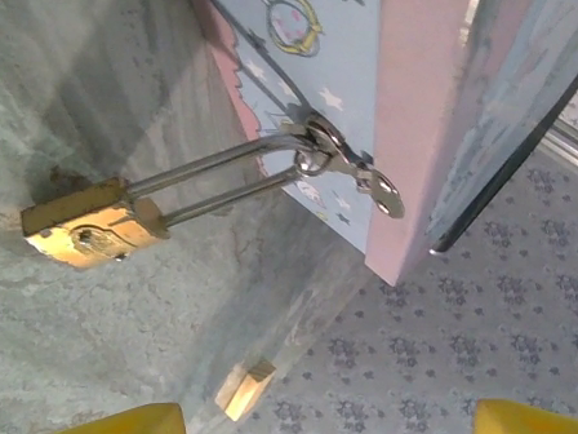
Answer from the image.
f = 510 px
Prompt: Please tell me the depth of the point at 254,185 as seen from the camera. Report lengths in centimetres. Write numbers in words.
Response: fourteen centimetres

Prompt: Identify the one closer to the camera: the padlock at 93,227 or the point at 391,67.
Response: the point at 391,67

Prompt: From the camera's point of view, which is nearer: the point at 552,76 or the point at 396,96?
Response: the point at 396,96

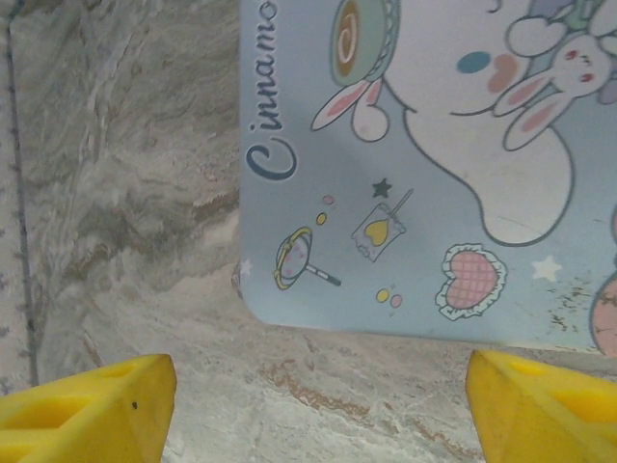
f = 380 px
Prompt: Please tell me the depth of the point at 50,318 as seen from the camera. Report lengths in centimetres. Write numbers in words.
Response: thirty-eight centimetres

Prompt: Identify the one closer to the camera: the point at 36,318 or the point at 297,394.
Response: the point at 297,394

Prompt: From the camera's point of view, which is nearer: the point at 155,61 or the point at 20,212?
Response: the point at 155,61

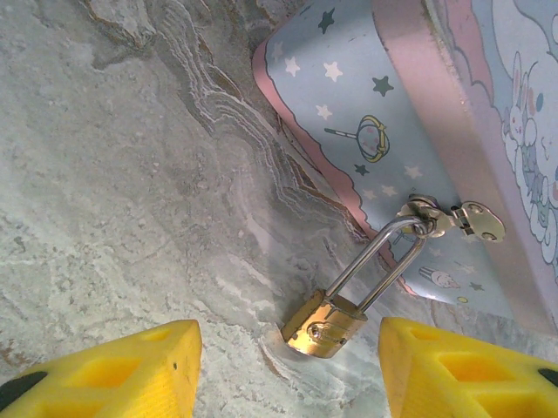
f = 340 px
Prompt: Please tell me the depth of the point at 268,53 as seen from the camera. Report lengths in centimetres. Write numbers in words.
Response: twelve centimetres

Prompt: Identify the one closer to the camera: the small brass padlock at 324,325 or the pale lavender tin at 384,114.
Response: the pale lavender tin

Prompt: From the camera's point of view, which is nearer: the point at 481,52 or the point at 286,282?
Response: the point at 481,52

